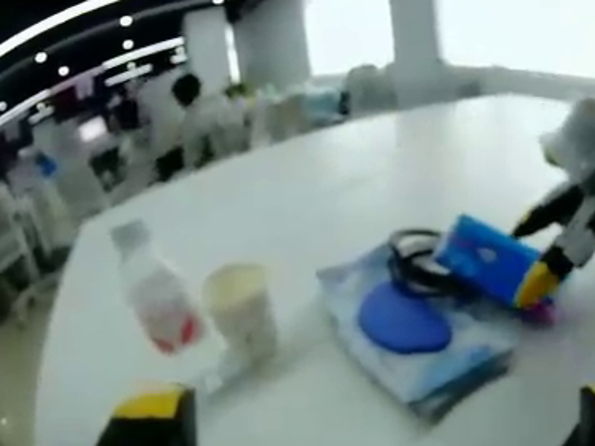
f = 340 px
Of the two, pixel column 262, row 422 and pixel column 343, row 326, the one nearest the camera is pixel column 262, row 422.
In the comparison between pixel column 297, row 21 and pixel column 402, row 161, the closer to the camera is pixel column 402, row 161.
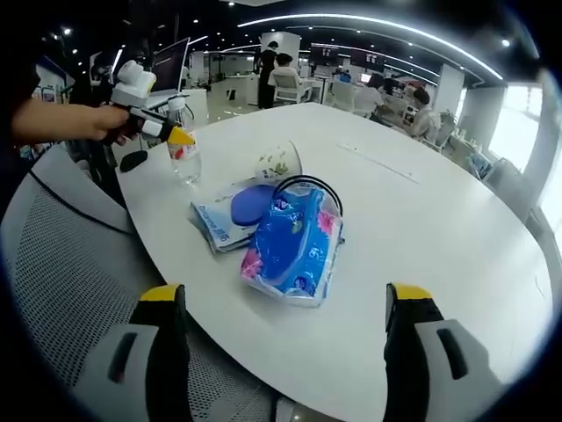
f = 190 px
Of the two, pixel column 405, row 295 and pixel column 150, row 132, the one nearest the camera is pixel column 405, row 295.
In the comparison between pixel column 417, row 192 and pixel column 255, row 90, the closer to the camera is pixel column 417, row 192.
